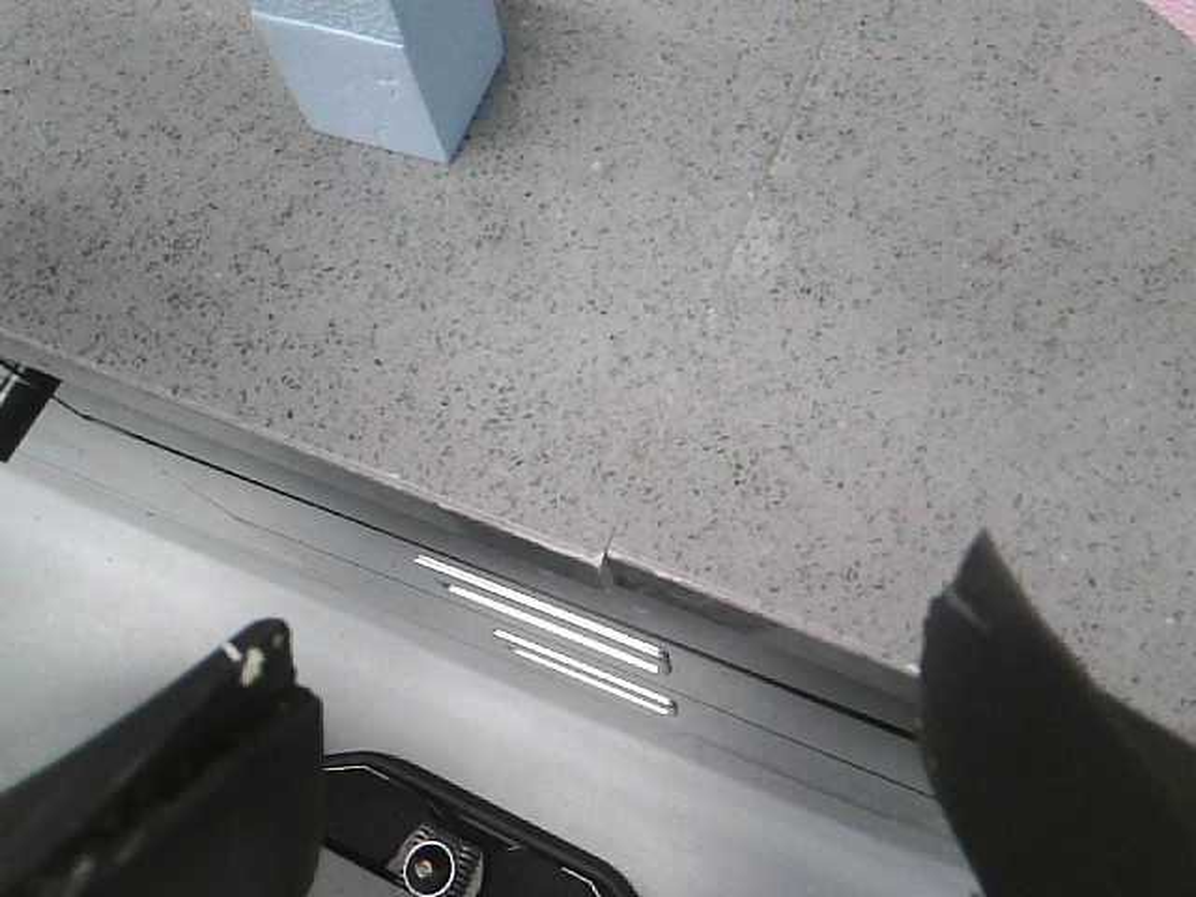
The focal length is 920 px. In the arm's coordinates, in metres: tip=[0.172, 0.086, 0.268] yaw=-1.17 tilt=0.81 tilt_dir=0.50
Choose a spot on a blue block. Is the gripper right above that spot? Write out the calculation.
Blue block: at (380, 73)
Going straight down, the gripper lands at: (680, 785)
Gap right in the image ≈ -0.087 m
Gap up in the image ≈ 0.227 m
Image right, in the arm's axes = (cos(yaw), sin(yaw)) = (cos(-1.17), sin(-1.17)) = (0.390, -0.921)
Image up, in the arm's axes = (-sin(yaw), cos(yaw)) = (0.921, 0.390)
Move = gap right * image right + gap up * image up = -0.087 * (0.390, -0.921) + 0.227 * (0.921, 0.390) = (0.175, 0.169) m
Goal = tip + move = (0.172, 0.086) + (0.175, 0.169) = (0.347, 0.255) m
Length of the move = sqrt(0.175^2 + 0.169^2) = 0.243 m
Lined up (within 0.02 m)? 0.243 >= 0.02, so no
